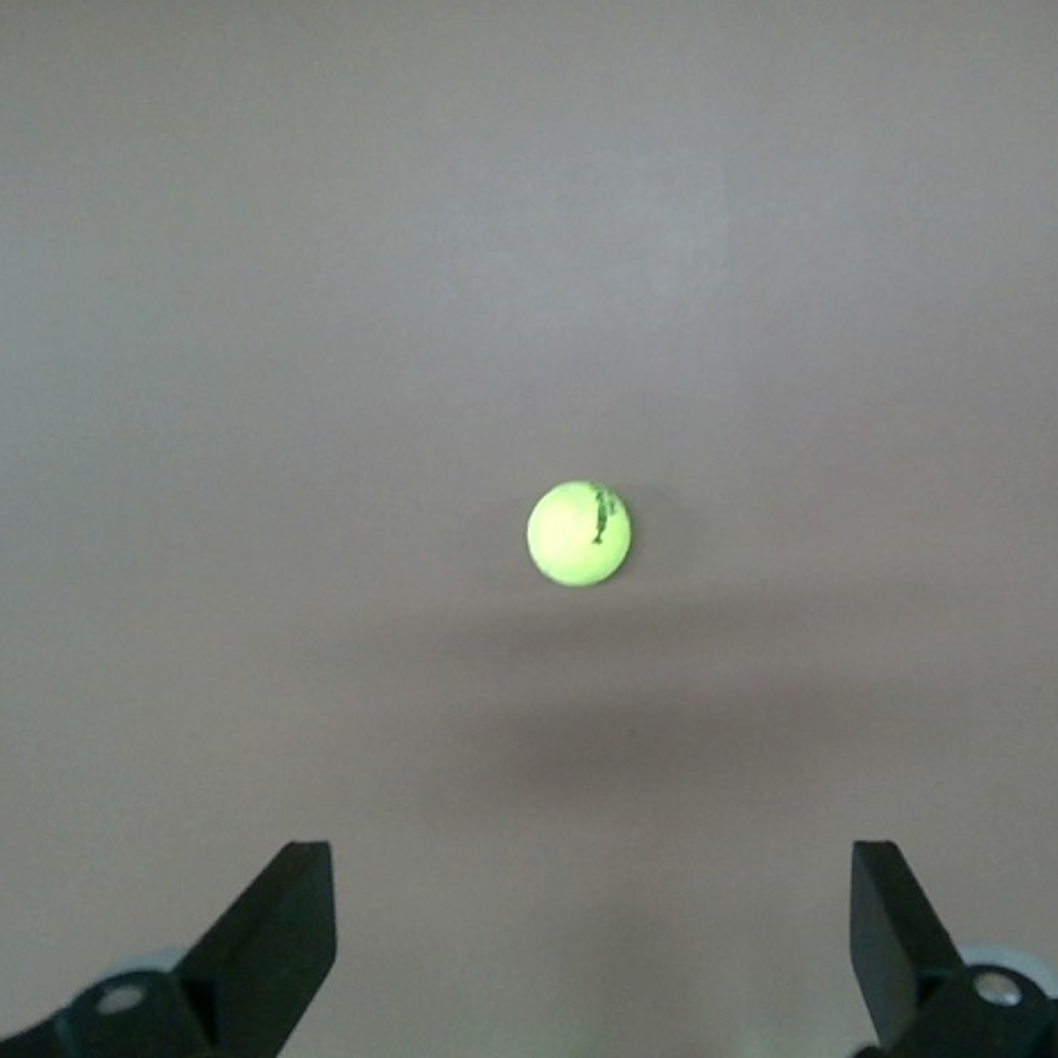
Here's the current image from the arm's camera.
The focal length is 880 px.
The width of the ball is 66 mm.
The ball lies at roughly 543 mm from the camera.
